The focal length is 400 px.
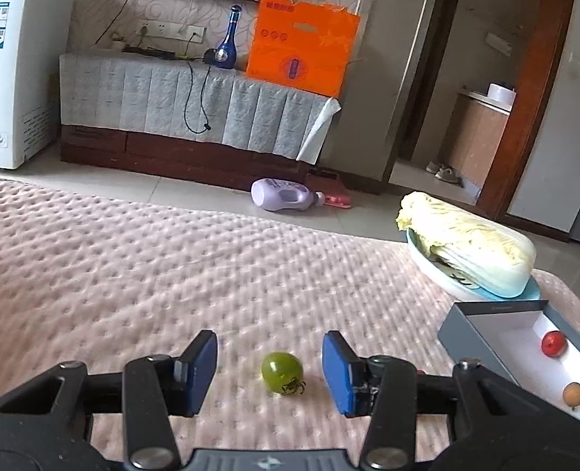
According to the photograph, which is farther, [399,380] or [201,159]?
[201,159]

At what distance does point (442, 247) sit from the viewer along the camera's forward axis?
487mm

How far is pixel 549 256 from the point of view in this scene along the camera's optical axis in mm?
2353

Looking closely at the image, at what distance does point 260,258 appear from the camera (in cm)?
41.9

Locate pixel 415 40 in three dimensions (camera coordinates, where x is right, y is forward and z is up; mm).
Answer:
(700, 1924, 1073)

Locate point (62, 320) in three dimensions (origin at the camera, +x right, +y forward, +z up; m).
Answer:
(-0.173, 0.262, -0.064)

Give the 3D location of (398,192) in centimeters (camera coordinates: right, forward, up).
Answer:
(69.9, 249.5, 27.6)

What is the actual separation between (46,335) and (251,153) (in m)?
1.54

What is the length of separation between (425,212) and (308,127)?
1.27 m

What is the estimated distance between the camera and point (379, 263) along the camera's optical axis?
0.47 metres

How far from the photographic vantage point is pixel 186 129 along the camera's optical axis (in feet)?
5.36

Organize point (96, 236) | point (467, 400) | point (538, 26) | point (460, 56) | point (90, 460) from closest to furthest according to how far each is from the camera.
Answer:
1. point (90, 460)
2. point (467, 400)
3. point (96, 236)
4. point (538, 26)
5. point (460, 56)

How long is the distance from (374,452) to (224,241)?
0.38 m

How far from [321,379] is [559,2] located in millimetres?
2946

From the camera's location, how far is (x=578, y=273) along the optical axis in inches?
88.58

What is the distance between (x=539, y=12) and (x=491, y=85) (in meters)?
0.94

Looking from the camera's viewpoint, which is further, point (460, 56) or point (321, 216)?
point (460, 56)

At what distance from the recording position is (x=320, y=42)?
4.964ft

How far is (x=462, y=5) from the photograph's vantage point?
114.08 inches

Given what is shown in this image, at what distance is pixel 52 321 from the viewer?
25.6cm

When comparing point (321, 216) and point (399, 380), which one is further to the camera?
point (321, 216)

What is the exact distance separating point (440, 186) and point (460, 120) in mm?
795

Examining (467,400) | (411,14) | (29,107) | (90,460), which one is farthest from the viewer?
(411,14)
